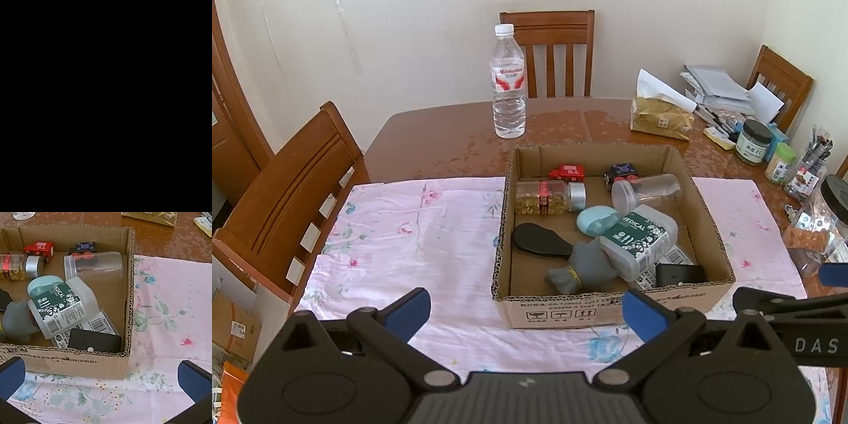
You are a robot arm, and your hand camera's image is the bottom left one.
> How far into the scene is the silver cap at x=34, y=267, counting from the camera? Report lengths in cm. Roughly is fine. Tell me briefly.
Depth: 36 cm.
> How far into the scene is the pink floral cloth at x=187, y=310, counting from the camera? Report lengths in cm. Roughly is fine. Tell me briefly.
Approximately 38 cm.
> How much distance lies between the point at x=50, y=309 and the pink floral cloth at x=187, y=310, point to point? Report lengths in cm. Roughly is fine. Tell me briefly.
My estimate is 22 cm.
